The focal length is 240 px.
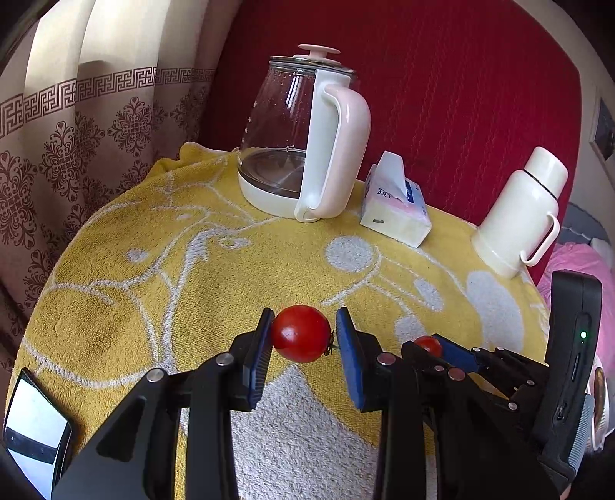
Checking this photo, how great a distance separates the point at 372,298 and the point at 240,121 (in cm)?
80.6

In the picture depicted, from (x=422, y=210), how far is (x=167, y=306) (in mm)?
309

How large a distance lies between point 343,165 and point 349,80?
3.93 inches

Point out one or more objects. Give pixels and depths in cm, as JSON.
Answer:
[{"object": "red tomato", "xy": [301, 333], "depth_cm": 10.3}]

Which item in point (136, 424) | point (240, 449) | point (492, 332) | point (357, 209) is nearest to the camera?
point (136, 424)

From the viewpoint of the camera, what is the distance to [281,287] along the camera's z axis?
201mm

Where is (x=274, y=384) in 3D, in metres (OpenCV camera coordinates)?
(-0.021, 0.088, 0.141)

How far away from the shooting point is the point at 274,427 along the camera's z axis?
0.119 m

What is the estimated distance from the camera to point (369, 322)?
0.196 meters

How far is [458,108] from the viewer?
0.603m

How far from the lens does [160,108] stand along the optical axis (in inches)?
18.95

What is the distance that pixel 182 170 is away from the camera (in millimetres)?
258

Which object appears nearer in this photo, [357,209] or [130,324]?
[130,324]

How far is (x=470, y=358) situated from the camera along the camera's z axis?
0.138m

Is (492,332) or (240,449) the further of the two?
(492,332)

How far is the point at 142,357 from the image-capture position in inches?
4.73

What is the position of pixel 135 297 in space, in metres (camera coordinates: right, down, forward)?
(-0.136, 0.035, 0.152)

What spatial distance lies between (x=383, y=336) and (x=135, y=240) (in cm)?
25.1
